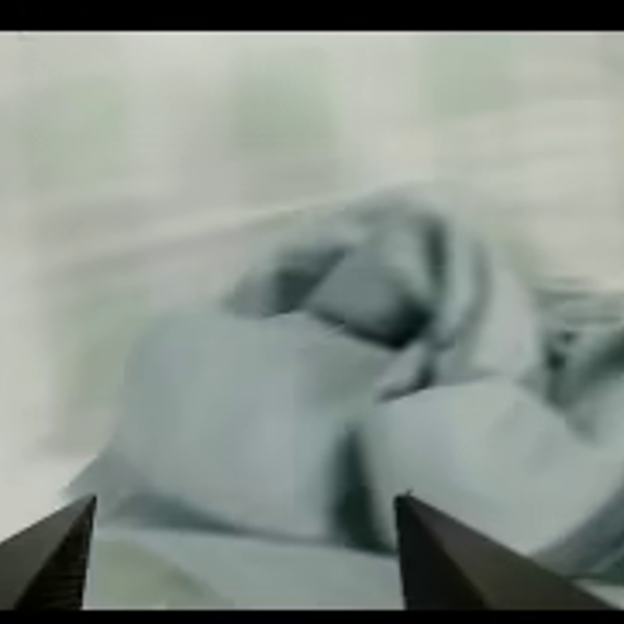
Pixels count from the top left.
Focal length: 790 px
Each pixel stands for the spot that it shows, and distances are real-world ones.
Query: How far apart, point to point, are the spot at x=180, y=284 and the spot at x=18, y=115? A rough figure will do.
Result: 4 in
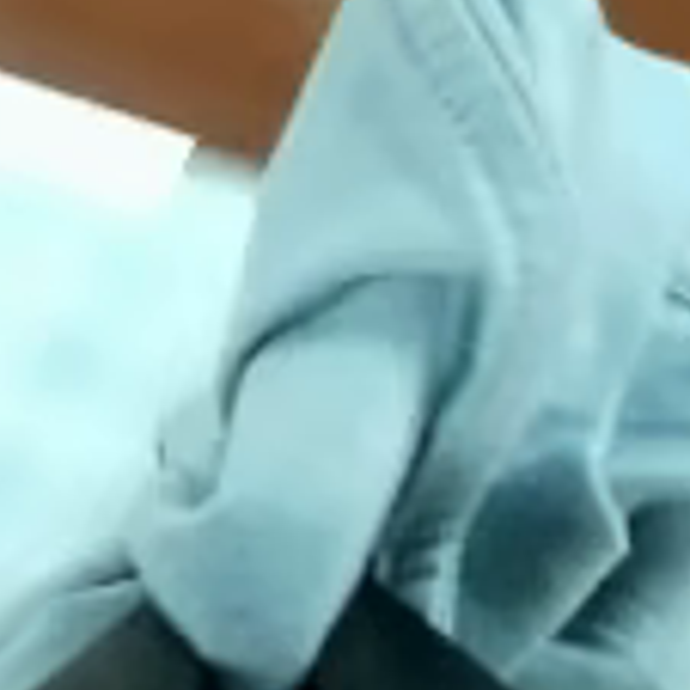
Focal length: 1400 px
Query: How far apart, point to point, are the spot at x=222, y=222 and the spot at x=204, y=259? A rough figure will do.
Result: 1 in
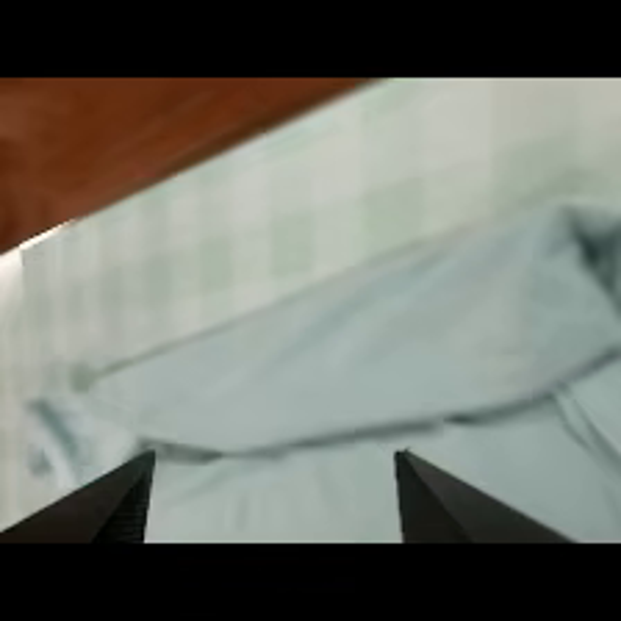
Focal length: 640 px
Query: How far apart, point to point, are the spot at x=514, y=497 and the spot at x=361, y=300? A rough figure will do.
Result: 5 in
